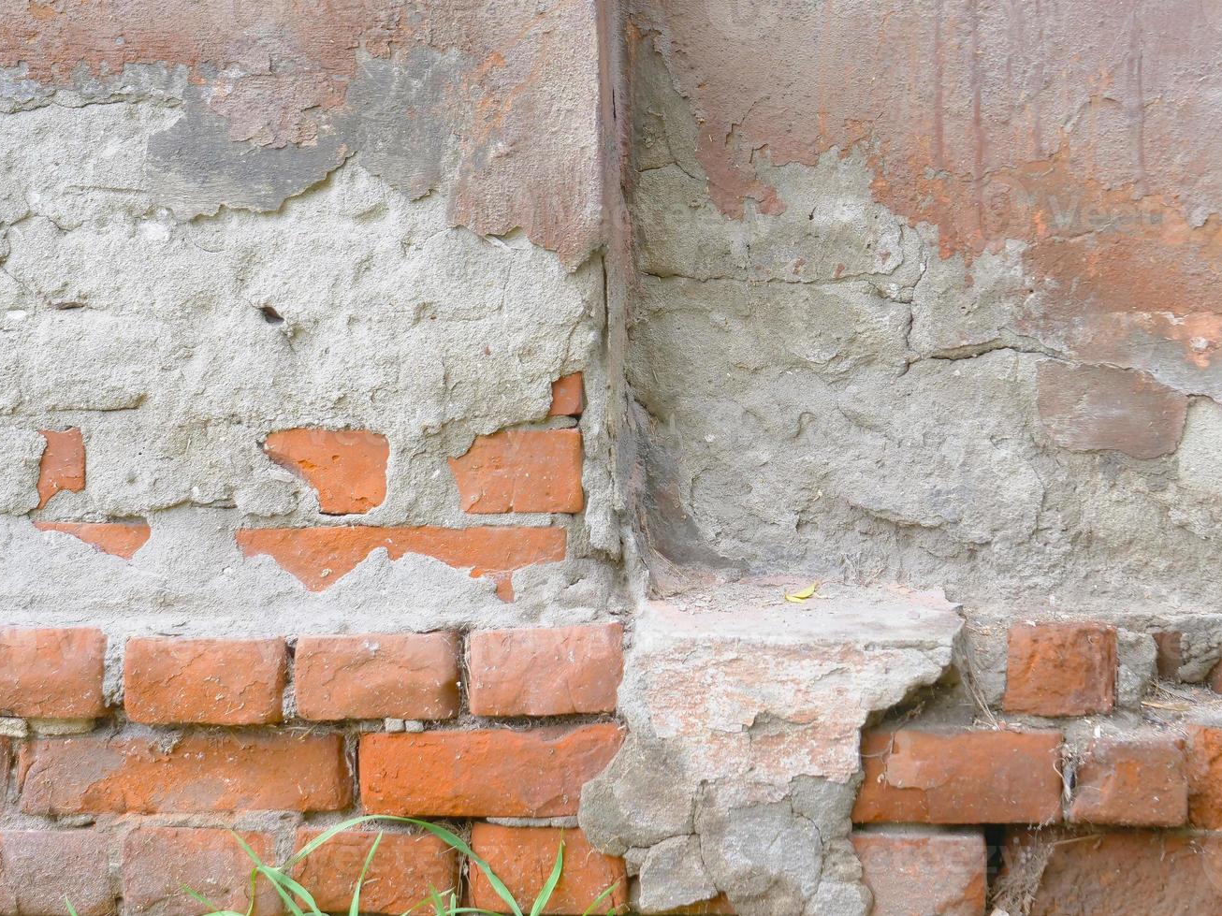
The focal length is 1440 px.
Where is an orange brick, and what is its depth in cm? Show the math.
Pixel: (184, 774)
Opposite edges: (19, 777), (344, 771)
Size in the image = sqrt((344 - 19)^2 + (777 - 771)^2) = 325 px
Real size: about 25.0 cm
Distance = focal length * real size / size in the image = 1440 * 25.0 / 325 = 110.8 cm
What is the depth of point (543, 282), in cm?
110.1
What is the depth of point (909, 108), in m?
1.192
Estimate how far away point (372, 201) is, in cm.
110.3
